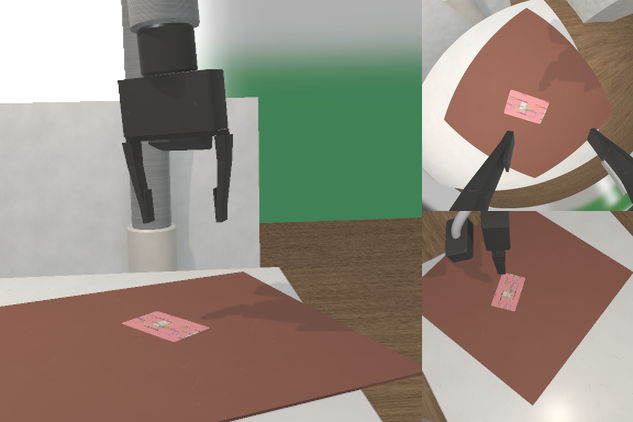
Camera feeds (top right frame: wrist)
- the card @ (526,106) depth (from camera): 20 cm
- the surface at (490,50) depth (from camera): 16 cm
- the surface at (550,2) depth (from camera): 64 cm
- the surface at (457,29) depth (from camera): 29 cm
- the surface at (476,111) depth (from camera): 20 cm
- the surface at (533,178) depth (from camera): 29 cm
